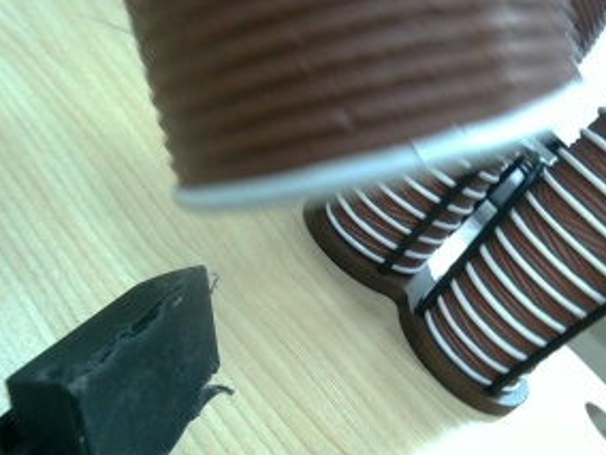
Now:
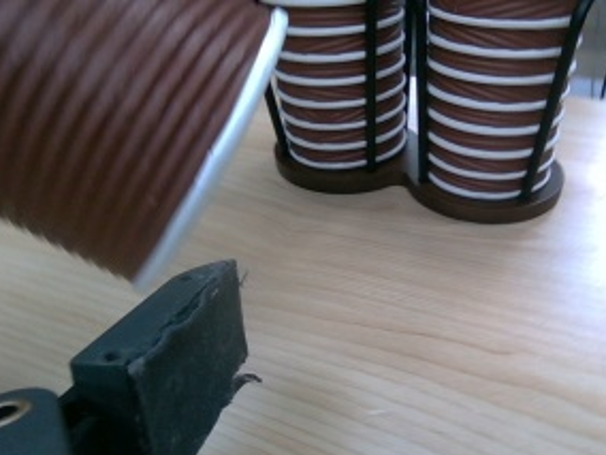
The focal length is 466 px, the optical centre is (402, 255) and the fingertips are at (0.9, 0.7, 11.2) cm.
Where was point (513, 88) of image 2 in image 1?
[549, 299]
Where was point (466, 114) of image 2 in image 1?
[497, 288]
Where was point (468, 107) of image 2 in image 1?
[503, 285]
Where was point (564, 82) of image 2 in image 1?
[589, 326]
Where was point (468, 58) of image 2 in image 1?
[533, 251]
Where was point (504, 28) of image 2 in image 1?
[577, 252]
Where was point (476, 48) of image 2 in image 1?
[545, 248]
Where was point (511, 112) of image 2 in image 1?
[534, 315]
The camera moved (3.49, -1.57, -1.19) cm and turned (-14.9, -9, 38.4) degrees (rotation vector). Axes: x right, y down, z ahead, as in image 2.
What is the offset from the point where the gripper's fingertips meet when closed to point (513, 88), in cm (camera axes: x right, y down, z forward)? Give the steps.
Match in image 1: (549, 299)
Lens distortion: small
Corrected for the turn = (549, 299) rotated by (14.9, 9, -38.4) degrees = (590, 47)
Disparity in x = 590 - 513 = 77 px
Pixels from centre = 590 - 402 = 188 px
Depth = (focal length * move right - pixels from centre * move ahead) / disparity = (466 * 3.49 - 188 * (-1.19)) / 77 = (1626.34 - (-223.72)) / 77 = 1850.06 / 77 = 24.0 cm
Right of the camera = (x - centre x) * depth / focal length = (513 - 402) * 24.0 / 466 = 5.7 cm
Down from the camera = (y - centre y) * depth / focal length = (88 - 255) * 24.0 / 466 = -8.6 cm
Offset = (right, down, depth) - fingertips = (5.7, -8.6, 24.0) - (0.9, 0.7, 11.2) = (4.8, -9.3, 12.8) cm
Is that point where the fingertips would close? no
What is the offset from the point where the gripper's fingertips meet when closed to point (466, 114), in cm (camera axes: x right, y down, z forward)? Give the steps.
Match in image 1: (497, 288)
Lens distortion: small
Corrected for the turn = (497, 288) rotated by (14.9, 9, -38.4) degrees = (534, 76)
Disparity in x = 534 - 466 = 68 px
Pixels from centre = 534 - 402 = 132 px
Depth = (focal length * move right - pixels from centre * move ahead) / disparity = (466 * 3.49 - 132 * (-1.19)) / 68 = (1626.34 - (-157.08)) / 68 = 1783.42 / 68 = 26.2 cm
Right of the camera = (x - centre x) * depth / focal length = (466 - 402) * 26.2 / 466 = 3.6 cm
Down from the camera = (y - centre y) * depth / focal length = (114 - 255) * 26.2 / 466 = -7.9 cm
Offset = (right, down, depth) - fingertips = (3.6, -7.9, 26.2) - (0.9, 0.7, 11.2) = (2.7, -8.6, 15.0) cm
Is that point where the fingertips would close? no
